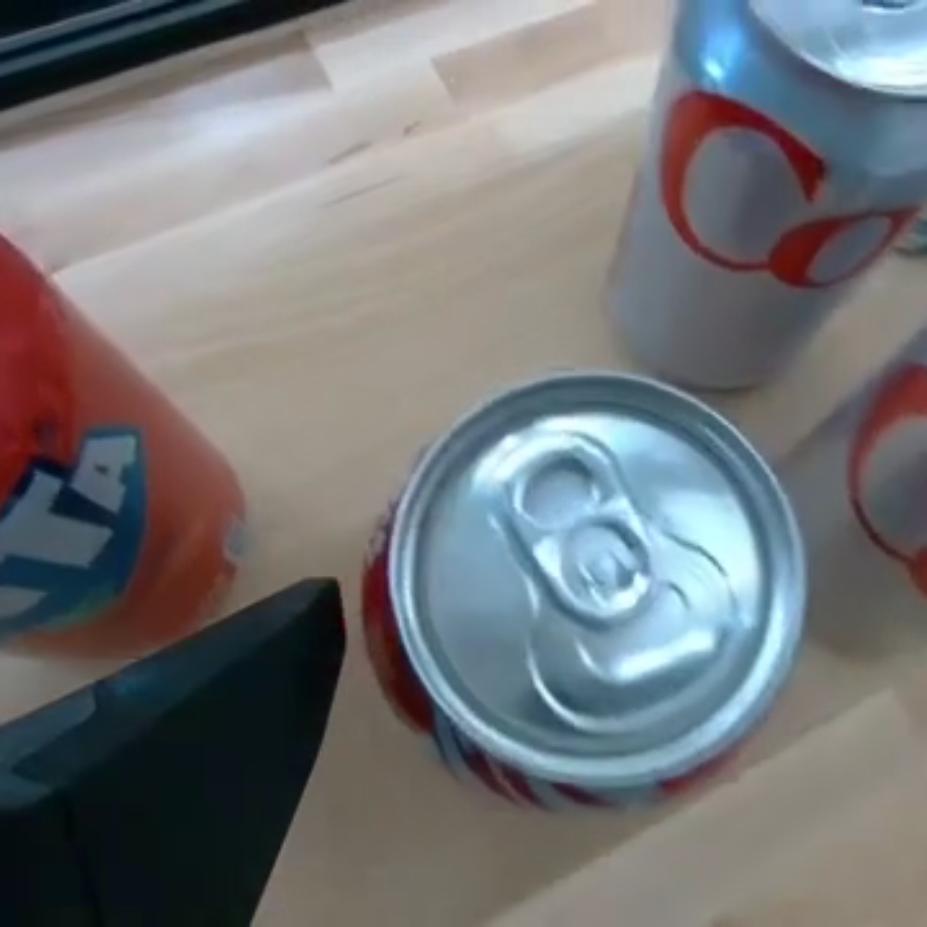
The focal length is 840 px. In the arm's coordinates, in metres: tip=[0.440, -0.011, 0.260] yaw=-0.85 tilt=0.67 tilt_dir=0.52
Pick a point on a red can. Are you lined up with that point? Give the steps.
Red can: at (588, 590)
Where the gripper would land, going straight down: (653, 619)
Offset right in the picture ≈ -0.009 m
Offset up in the picture ≈ 0.003 m
Picture right, in the arm's axes = (cos(yaw), sin(yaw)) = (cos(-0.85), sin(-0.85)) = (0.660, -0.751)
Picture up, in the arm's axes = (-sin(yaw), cos(yaw)) = (0.751, 0.660)
Move = offset right × picture right + offset up × picture up = -0.009 × (0.660, -0.751) + 0.003 × (0.751, 0.660) = (-0.004, 0.009) m
New position = tip + move = (0.440, -0.011) + (-0.004, 0.009) = (0.436, -0.002) m
Distance to move = √((-0.004)² + 0.009²) = 0.010 m
Lined up (within 0.02 m)? 0.010 < 0.02, so yes
